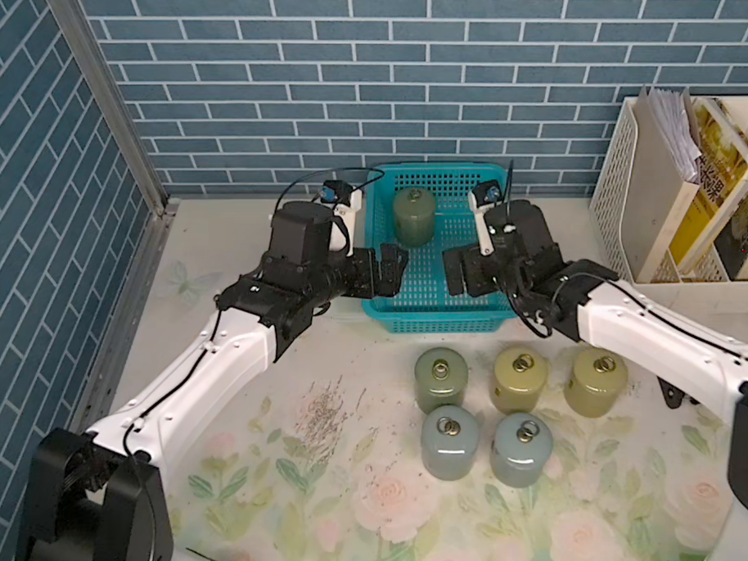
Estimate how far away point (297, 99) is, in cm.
109.4
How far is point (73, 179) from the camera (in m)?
0.98
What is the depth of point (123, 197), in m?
1.16
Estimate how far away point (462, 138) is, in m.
1.17
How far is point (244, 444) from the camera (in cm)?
91.0
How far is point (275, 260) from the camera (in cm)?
64.7
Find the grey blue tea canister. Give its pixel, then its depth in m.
(451, 433), 0.822 m
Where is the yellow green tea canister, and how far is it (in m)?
(440, 374), 0.879 m
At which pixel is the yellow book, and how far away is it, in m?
(728, 165), 0.945 m
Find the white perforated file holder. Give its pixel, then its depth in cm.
(698, 201), 101.8 cm
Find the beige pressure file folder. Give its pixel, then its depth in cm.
(660, 192), 84.4 cm
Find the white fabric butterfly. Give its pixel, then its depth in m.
(177, 273), 1.121 m
